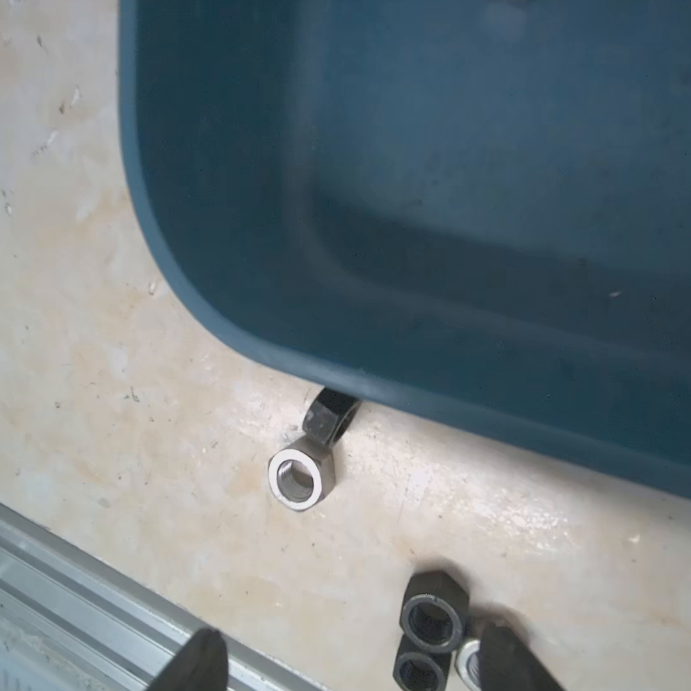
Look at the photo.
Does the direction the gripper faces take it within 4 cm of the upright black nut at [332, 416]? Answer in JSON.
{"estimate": true}

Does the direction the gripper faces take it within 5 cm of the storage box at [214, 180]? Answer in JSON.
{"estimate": false}

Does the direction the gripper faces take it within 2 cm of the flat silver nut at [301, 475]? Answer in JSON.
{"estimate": false}

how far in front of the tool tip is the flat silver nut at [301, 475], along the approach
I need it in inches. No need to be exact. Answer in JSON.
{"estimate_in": 3}

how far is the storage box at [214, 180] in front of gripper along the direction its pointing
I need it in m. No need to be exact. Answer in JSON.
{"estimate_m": 0.07}

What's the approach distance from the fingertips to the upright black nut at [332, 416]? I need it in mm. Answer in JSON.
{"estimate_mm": 69}

